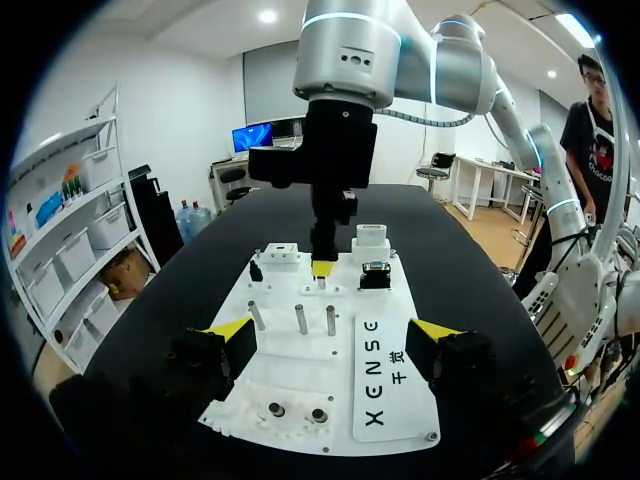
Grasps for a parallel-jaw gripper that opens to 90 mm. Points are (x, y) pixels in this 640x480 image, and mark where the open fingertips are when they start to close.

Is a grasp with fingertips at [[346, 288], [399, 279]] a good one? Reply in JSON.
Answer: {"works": true}

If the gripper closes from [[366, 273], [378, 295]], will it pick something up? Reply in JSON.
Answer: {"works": true}

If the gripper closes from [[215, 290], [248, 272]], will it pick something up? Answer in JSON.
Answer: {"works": false, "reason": "misses"}

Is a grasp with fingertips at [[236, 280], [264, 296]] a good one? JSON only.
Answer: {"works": false, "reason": "slips"}

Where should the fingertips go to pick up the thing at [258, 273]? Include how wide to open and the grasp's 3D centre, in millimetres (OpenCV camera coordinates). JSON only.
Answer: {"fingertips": [[242, 291], [274, 272]], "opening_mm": 58, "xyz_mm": [-98, 52, 278]}

